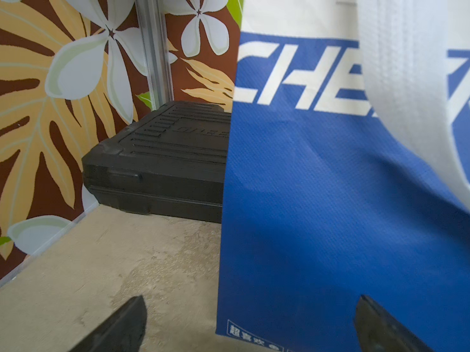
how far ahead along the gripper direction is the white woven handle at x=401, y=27 ~20mm.
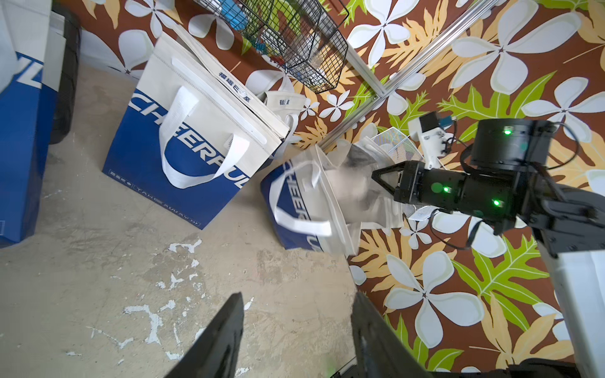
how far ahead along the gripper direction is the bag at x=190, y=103 ~238mm.
